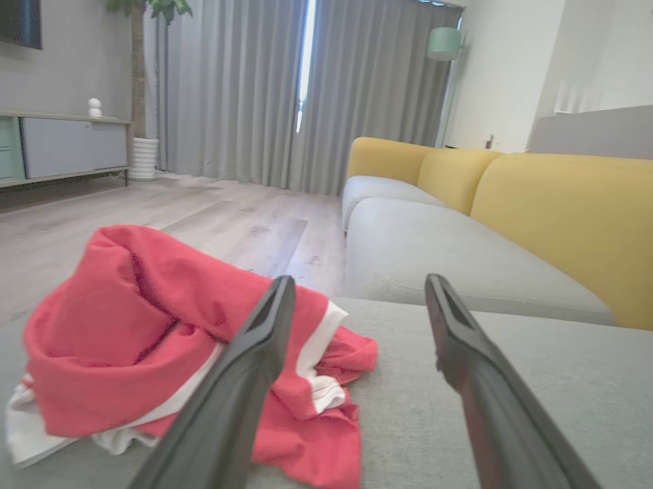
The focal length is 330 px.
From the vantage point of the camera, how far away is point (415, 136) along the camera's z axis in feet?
11.733

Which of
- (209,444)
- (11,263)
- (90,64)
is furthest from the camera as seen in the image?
(90,64)

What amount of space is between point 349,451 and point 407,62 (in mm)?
3849

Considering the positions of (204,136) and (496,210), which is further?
(204,136)

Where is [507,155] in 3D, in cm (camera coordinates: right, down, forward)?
(84.8, -41.7, 149.3)

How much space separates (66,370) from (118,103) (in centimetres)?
349.7

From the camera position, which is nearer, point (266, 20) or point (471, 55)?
point (471, 55)

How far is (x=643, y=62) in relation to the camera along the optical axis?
52.96 inches

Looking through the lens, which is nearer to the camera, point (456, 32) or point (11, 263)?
point (11, 263)

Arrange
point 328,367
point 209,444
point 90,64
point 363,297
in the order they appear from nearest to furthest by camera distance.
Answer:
point 209,444 < point 328,367 < point 363,297 < point 90,64

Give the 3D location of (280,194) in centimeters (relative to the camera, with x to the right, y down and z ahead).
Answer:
(-43.7, -48.4, 333.2)

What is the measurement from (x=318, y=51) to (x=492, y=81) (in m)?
1.834

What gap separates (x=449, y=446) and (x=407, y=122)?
12.164 ft

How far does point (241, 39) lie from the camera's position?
11.197 ft

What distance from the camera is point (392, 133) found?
3568 millimetres

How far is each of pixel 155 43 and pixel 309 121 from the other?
1653 millimetres

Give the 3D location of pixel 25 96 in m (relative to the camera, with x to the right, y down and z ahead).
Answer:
(-1.851, -0.912, 2.167)

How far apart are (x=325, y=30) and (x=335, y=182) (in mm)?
1483

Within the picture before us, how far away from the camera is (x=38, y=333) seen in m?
0.205

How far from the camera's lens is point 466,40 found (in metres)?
3.023

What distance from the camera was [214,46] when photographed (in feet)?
11.279

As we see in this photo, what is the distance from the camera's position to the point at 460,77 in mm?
3063

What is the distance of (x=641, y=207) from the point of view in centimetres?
69.2
